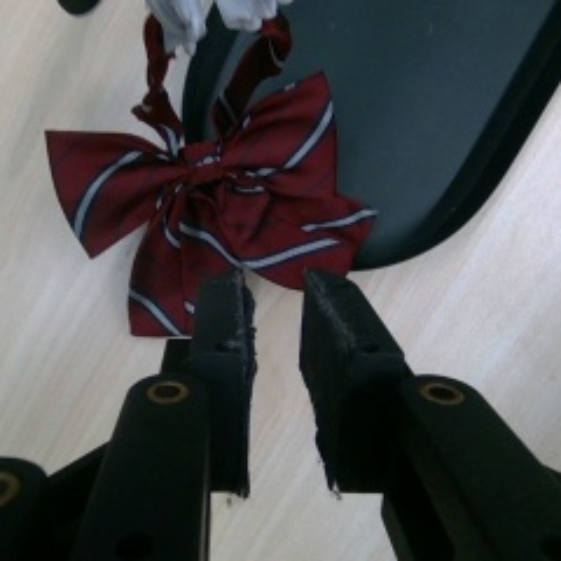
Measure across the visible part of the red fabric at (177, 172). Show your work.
Physical size ≈ 12.7 cm
Opposite edges: (65, 216), (331, 113)
Apparent size = √((331 − 65)² + (216 − 113)²) = 285 px
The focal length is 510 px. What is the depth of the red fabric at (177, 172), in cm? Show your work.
Depth = focal length × physical size ÷ apparent size = 510 × 12.7 ÷ 285 = 22.7 cm
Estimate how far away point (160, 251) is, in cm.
24.4
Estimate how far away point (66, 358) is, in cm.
28.9
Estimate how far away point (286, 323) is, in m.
0.271
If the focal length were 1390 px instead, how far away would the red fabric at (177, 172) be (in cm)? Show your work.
Depth = focal length × physical size ÷ apparent size = 1390 × 12.7 ÷ 285 = 61.9 cm
